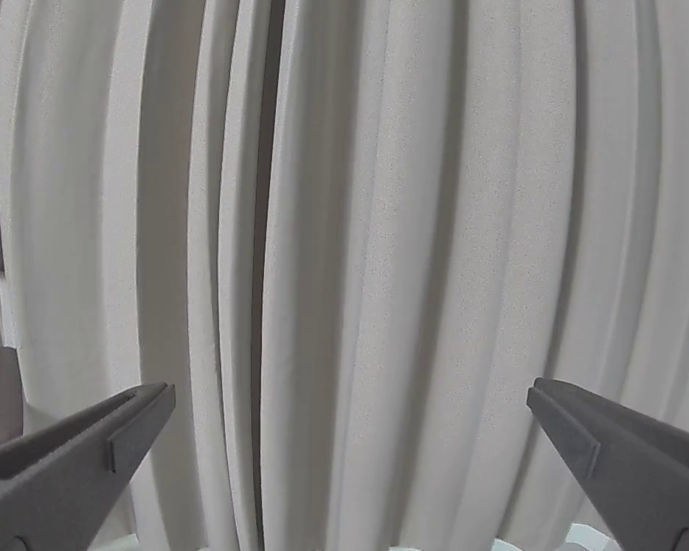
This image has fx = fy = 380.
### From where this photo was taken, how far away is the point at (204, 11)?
~18.0 inches

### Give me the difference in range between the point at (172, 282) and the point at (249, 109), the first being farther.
~4.8 inches

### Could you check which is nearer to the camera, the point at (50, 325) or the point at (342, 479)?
the point at (50, 325)

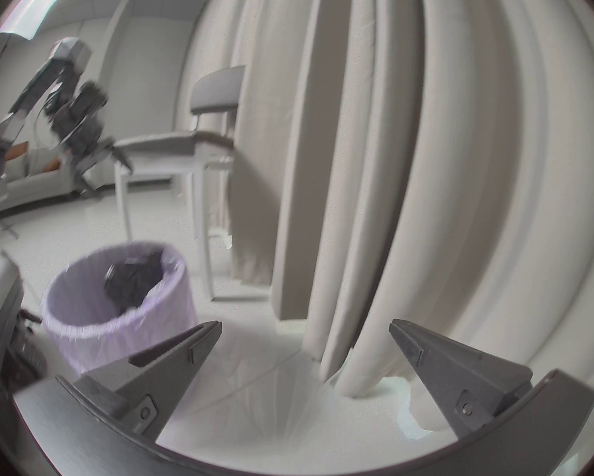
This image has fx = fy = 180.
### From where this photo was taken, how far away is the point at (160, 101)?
~77.5 inches

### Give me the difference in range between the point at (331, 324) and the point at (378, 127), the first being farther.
~5.2 inches

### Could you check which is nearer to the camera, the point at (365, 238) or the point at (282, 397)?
the point at (365, 238)

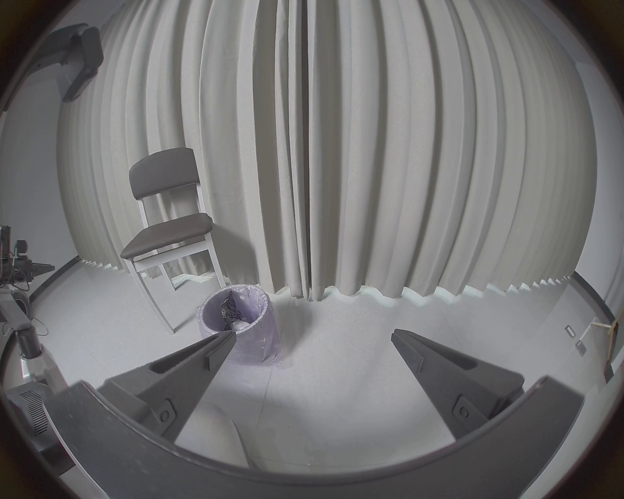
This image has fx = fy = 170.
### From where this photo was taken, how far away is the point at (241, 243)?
~30.9 inches

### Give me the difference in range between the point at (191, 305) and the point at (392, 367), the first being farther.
~11.0 inches

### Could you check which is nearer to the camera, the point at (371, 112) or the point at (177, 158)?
the point at (371, 112)

